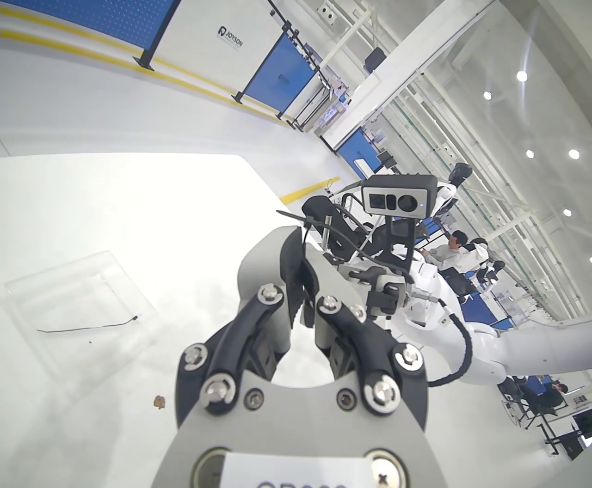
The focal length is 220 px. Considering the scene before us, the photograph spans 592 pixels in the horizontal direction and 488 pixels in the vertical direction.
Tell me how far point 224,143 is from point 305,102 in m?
2.957

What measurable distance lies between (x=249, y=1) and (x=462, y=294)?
4.539m

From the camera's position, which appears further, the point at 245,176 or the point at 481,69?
the point at 481,69

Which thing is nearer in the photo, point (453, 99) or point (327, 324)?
point (327, 324)

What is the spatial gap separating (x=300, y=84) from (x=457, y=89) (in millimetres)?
3610

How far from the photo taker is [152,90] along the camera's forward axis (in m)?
1.733

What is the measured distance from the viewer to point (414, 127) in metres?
5.186

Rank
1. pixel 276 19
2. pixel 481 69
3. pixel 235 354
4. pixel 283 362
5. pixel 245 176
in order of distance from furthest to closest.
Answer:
pixel 481 69
pixel 276 19
pixel 245 176
pixel 283 362
pixel 235 354

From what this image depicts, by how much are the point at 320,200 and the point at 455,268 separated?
262.1cm

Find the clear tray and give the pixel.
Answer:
(55, 284)

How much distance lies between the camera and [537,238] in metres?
4.386

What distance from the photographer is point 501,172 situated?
4.698 metres

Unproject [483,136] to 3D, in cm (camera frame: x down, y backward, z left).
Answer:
(-239.6, -467.5, -403.6)

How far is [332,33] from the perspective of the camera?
4120 millimetres

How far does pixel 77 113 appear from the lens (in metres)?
1.079

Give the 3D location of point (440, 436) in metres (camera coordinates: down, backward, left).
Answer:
(1.894, -2.022, -1.360)

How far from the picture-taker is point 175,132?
1.638 metres

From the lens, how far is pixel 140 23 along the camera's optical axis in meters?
1.520
